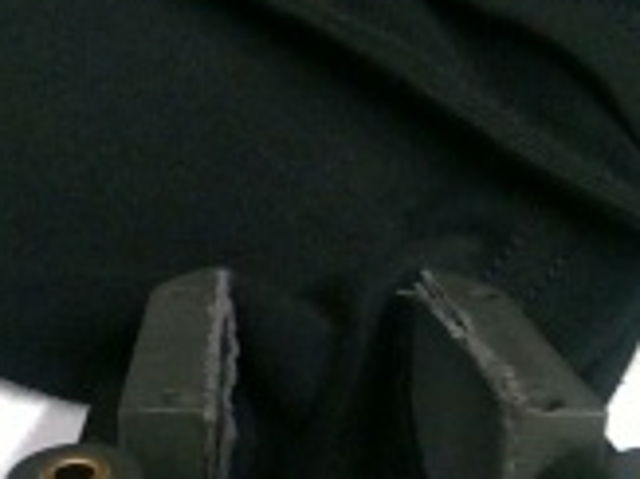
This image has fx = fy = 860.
Input: Compare the depth of point column 449, row 339 and the black garment at column 64, row 111; which is closer to the camera? Answer in a sentence.
Output: Point column 449, row 339 is closer to the camera.
Input: What's the range from the camera to point column 276, row 202? Tell me briefly.
Output: Estimated at 0.113 m.
Input: the depth at point column 88, row 107? Tell me briefly.
Output: 0.120 m, roughly.
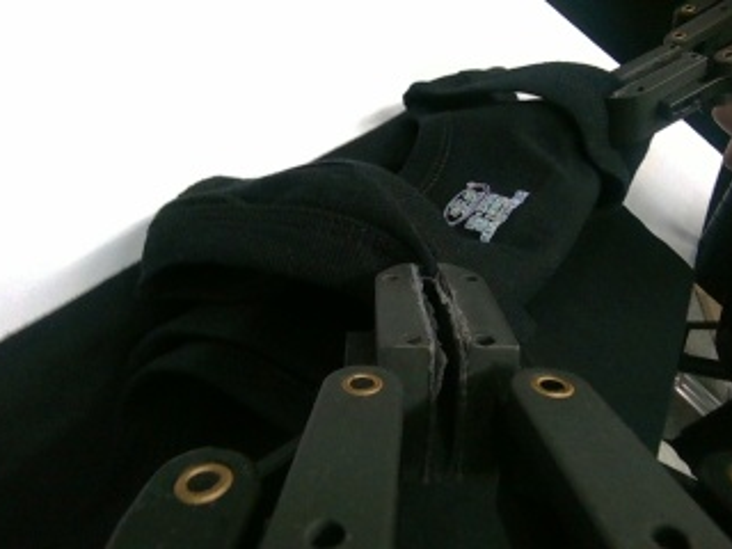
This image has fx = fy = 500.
Input: What's the range from the camera to the small white logo at column 486, row 211? Tell me briefly.
Output: Estimated at 0.180 m.
Input: the depth at point column 158, row 172? Tell me briefly.
Output: 0.191 m, roughly.
